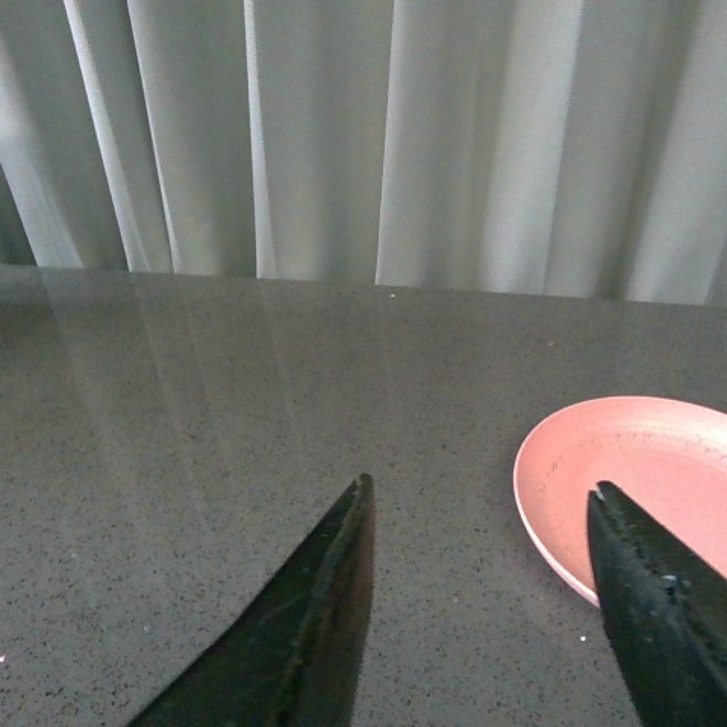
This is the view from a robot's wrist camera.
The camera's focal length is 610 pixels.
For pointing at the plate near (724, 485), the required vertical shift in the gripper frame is down.
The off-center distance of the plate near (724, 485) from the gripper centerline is 21 centimeters right.
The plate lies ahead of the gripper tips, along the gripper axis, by 26 centimeters.
